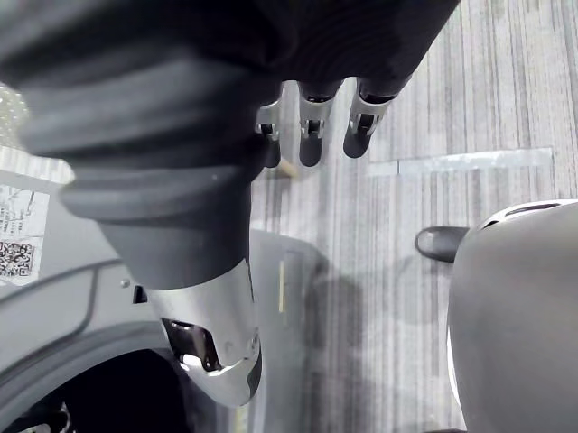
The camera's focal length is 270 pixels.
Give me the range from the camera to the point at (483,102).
Maybe 0.532 m.
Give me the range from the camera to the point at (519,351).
Maybe 0.128 m.
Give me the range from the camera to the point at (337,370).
Maybe 0.582 m.
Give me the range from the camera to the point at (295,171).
Maybe 0.681 m.
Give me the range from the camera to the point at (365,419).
Maybe 0.546 m.
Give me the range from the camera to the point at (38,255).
Maybe 0.182 m.
